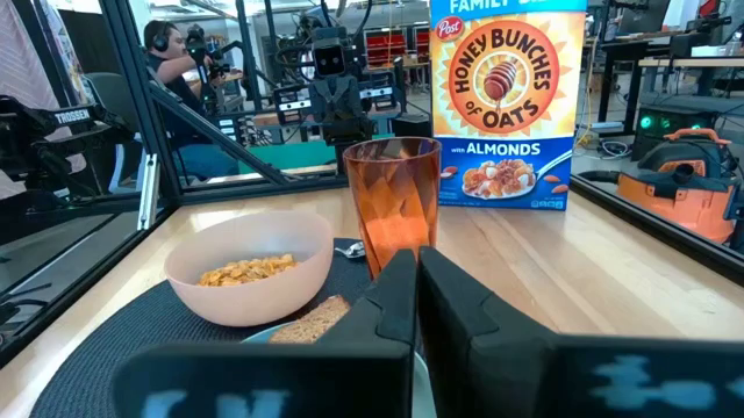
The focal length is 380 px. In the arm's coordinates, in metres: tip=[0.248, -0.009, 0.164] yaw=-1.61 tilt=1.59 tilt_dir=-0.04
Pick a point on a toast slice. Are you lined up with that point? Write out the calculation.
Toast slice: at (303, 331)
Spot straight below the gripper: below the image
Gap right in the image ≈ -0.079 m
Gap up in the image ≈ 0.164 m
Image right, in the arm's axes = (cos(yaw), sin(yaw)) = (cos(-1.61), sin(-1.61)) = (-0.039, -0.999)
Image up, in the arm's axes = (-sin(yaw), cos(yaw)) = (0.999, -0.039)
Move = gap right * image right + gap up * image up = -0.079 * (-0.039, -0.999) + 0.164 * (0.999, -0.039) = (0.167, 0.073) m
New position = tip + move = (0.248, -0.009) + (0.167, 0.073) = (0.415, 0.064) m
Distance to move = sqrt(0.167^2 + 0.073^2) = 0.182 m
Lined up (within 0.02 m)? 0.182 >= 0.02, so no
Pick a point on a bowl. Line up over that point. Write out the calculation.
Bowl: at (267, 233)
Spot straight below the gripper: below the image
Gap right in the image ≈ -0.153 m
Gap up in the image ≈ 0.345 m
Image right, in the arm's axes = (cos(yaw), sin(yaw)) = (cos(-1.61), sin(-1.61)) = (-0.039, -0.999)
Image up, in the arm's axes = (-sin(yaw), cos(yaw)) = (0.999, -0.039)
Move = gap right * image right + gap up * image up = -0.153 * (-0.039, -0.999) + 0.345 * (0.999, -0.039) = (0.351, 0.139) m
New position = tip + move = (0.248, -0.009) + (0.351, 0.139) = (0.599, 0.130) m
Distance to move = sqrt(0.351^2 + 0.139^2) = 0.378 m
Lined up before moving (within 0.02 m)? 0.378 >= 0.02, so no
